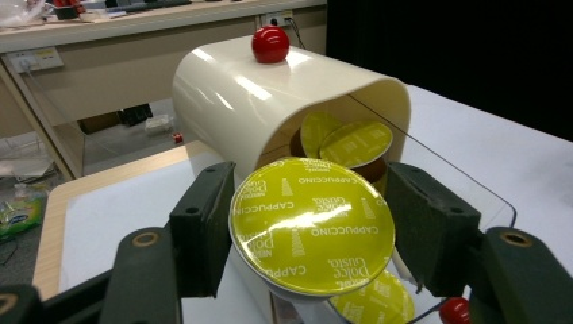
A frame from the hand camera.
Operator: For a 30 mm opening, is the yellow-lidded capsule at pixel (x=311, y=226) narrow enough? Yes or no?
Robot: No.
